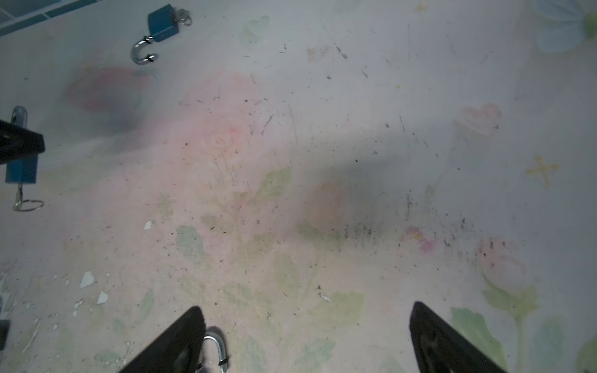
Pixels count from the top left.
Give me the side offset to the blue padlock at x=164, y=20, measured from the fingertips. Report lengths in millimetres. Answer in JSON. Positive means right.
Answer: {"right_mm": -204}
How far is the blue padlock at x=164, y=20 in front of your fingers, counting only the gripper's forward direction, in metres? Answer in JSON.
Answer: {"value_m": 0.333}
